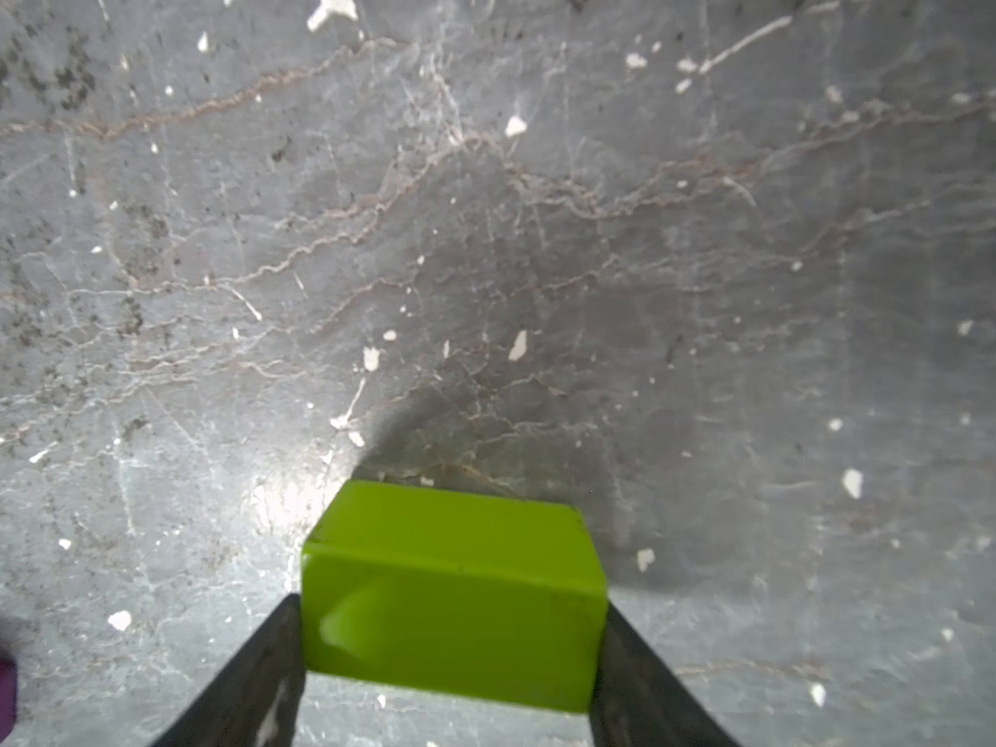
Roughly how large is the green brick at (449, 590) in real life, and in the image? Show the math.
True span ≈ 6.0 cm
Opposite edges: (303, 568), (605, 614)
Apparent span = √((605 − 303)² + (614 − 568)²) = 305 px
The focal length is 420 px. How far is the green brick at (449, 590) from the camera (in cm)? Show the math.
Distance = focal length × true span / apparent span = 420 × 6.0 / 305 = 8.3 cm
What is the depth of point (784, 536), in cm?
10.4
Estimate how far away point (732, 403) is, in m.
0.10
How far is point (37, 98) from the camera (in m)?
0.10
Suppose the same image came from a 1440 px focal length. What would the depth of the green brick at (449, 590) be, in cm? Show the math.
Distance = focal length × true span / apparent span = 1440 × 6.0 / 305 = 28.3 cm
